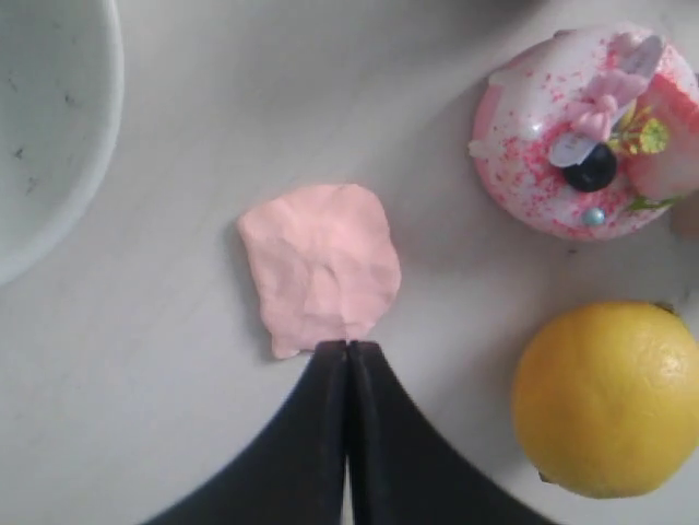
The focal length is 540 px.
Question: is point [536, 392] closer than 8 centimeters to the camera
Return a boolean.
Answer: False

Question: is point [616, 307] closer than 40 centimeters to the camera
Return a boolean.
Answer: True

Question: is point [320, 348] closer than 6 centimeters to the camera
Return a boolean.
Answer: False

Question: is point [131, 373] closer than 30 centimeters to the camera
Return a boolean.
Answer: True

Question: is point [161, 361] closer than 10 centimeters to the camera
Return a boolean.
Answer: False

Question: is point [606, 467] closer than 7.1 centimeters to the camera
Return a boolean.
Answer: False

